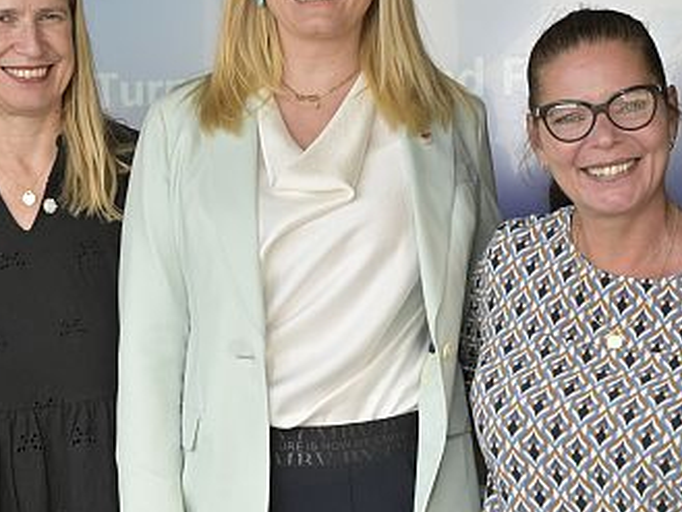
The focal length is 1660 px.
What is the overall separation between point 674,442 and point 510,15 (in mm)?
2482

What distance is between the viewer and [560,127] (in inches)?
84.4

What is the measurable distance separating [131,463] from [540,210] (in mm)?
2375

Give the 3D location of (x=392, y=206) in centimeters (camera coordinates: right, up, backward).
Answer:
(7, 7, -231)

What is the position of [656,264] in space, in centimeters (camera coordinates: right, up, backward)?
(39, -1, -216)

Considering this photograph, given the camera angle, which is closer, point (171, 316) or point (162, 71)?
point (171, 316)

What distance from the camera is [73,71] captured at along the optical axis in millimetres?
2529

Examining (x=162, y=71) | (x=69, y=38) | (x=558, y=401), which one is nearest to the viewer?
(x=558, y=401)

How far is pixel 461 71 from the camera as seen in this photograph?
4.45 meters

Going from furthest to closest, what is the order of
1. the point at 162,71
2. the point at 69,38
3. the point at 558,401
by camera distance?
the point at 162,71
the point at 69,38
the point at 558,401

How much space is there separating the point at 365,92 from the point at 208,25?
2.21 m

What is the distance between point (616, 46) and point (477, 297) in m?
0.39

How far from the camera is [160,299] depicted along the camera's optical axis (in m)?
2.31

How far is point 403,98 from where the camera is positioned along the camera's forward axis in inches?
92.9

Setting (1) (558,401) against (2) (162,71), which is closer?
(1) (558,401)

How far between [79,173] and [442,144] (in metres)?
0.54

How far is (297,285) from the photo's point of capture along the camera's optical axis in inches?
89.9

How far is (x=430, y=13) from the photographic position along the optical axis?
4.41 metres

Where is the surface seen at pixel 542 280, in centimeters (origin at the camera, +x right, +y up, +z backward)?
(25, -3, -219)

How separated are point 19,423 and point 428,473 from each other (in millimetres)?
611

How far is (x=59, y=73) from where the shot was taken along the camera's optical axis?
249cm

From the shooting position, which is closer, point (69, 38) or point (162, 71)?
point (69, 38)

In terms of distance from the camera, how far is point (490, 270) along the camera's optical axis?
2.28 m
